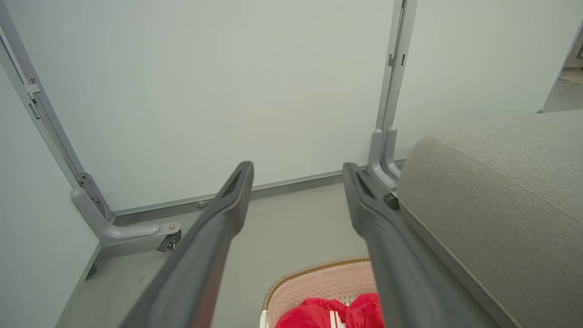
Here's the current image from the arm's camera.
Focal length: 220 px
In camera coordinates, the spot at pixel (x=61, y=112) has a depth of 21.3 in.
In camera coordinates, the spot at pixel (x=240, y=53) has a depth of 23.7 in.
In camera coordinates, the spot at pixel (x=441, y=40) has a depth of 29.3 in.
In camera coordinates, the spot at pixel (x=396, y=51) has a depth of 28.5 in.
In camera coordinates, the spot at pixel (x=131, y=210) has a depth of 28.4 in.
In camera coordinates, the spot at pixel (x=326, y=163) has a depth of 33.5 in.
